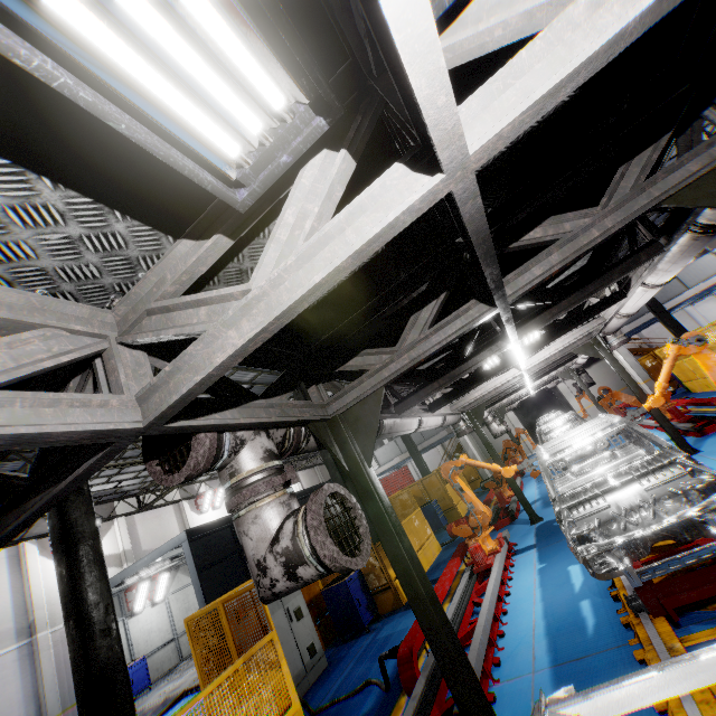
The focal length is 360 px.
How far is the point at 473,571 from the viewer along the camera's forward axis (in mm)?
7332

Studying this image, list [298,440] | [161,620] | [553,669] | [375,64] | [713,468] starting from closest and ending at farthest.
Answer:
1. [375,64]
2. [298,440]
3. [553,669]
4. [713,468]
5. [161,620]

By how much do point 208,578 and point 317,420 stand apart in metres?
12.0

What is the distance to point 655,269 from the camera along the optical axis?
5.02 meters

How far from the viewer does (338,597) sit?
8.63 metres

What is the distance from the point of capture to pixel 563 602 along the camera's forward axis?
5270 millimetres

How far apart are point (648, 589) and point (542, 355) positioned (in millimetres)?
5379

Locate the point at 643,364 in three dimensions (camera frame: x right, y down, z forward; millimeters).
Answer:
(16106, 347, 20172)

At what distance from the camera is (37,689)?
561 inches

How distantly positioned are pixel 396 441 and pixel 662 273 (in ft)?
73.8

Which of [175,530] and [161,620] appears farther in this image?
[175,530]

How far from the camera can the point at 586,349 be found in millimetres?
9648

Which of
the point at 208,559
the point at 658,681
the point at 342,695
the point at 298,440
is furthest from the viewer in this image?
the point at 208,559

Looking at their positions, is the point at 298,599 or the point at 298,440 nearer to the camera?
the point at 298,440

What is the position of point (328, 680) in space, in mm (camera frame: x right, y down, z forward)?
(-574, 6251, 6934)

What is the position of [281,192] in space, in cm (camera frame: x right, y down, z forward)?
(-38, -83, 179)

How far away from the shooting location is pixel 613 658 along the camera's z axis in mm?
3764

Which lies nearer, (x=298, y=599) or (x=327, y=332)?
(x=327, y=332)

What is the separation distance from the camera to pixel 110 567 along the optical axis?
18453 millimetres

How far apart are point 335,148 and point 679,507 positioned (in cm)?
547

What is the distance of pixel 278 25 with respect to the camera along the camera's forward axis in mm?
1067

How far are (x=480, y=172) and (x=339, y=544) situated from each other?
2.90 m

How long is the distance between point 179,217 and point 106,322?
83 cm
